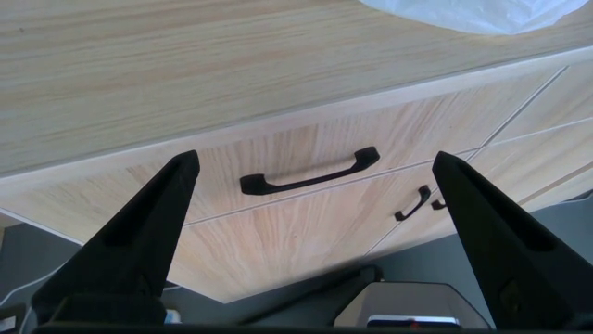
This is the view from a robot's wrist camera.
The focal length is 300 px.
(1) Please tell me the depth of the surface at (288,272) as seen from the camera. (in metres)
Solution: 0.685 metres
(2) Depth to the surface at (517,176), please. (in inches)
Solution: 21.0 inches
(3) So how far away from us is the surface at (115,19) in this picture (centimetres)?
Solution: 21.3 centimetres
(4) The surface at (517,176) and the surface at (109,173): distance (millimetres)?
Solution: 613 millimetres
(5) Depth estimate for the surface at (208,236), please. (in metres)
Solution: 0.339 metres
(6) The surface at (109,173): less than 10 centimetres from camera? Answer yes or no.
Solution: No
